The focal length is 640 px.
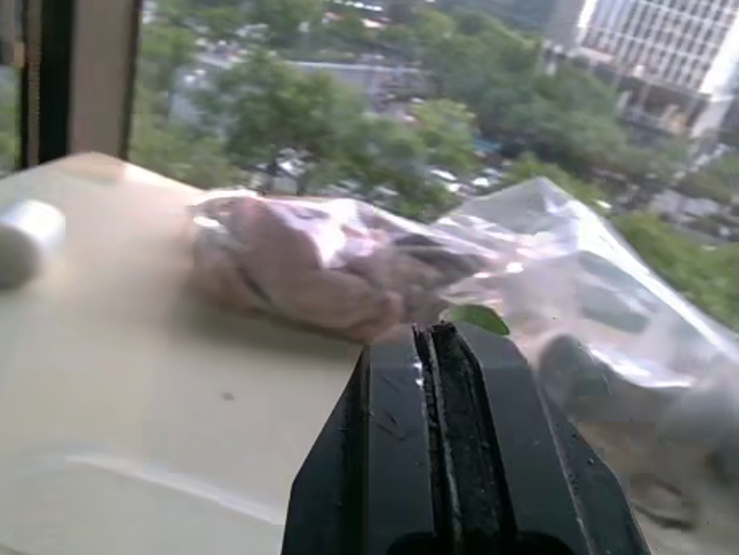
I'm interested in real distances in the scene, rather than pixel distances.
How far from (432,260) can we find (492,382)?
0.372 metres

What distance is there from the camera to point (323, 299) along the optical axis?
420 millimetres

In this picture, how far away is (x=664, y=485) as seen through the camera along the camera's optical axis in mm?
373

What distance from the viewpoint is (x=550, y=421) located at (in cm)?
6.8

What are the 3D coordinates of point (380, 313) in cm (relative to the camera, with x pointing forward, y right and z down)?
(42.1, 0.8, 2.5)

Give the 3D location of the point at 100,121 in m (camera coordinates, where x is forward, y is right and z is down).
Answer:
(0.827, -0.351, -0.204)

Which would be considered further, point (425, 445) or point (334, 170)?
point (334, 170)

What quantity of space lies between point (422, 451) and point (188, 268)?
1.440 ft

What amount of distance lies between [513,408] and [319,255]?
36.0cm

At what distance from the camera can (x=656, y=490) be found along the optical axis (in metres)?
0.369

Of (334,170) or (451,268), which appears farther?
(334,170)

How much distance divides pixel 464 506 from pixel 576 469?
0.013 meters

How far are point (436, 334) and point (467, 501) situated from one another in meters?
0.032

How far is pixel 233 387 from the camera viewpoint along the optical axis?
14.34 inches

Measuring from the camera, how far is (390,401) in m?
0.071

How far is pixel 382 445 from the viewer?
0.065 m

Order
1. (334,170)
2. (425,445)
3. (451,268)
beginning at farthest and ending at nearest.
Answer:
(334,170)
(451,268)
(425,445)

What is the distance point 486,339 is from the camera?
8.2cm

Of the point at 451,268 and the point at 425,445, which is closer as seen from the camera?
the point at 425,445

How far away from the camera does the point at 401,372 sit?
76 mm

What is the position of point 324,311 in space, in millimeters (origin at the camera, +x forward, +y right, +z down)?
(421, -30, 23)

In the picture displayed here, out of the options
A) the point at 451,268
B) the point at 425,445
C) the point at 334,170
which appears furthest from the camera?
the point at 334,170
